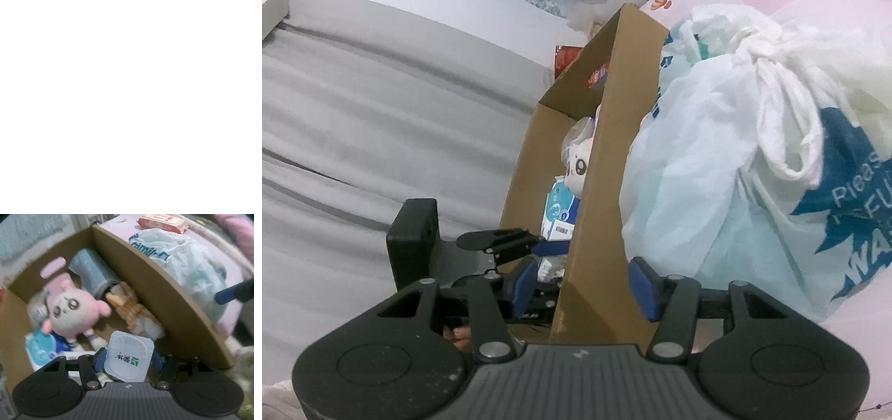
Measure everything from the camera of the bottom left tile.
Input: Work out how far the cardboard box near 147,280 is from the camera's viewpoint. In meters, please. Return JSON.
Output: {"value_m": 0.160}
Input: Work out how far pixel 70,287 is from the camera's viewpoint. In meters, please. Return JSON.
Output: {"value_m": 0.216}
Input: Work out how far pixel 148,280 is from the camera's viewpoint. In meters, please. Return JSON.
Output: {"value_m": 0.160}
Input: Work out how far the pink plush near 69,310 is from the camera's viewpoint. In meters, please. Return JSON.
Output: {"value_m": 0.174}
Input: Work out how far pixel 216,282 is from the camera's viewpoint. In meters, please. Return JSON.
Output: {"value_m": 0.143}
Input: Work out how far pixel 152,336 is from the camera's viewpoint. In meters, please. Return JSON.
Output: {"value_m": 0.193}
